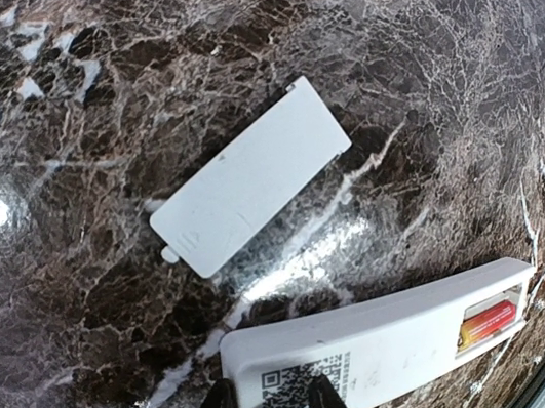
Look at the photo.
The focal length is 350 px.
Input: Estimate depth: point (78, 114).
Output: 80 mm
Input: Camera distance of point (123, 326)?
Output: 91 mm
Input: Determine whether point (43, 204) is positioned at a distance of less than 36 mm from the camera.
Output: No
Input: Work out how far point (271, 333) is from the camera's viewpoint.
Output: 99 mm
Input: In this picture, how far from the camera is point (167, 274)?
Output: 95 mm
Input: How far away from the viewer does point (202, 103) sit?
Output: 93 mm
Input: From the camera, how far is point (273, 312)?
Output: 109 mm
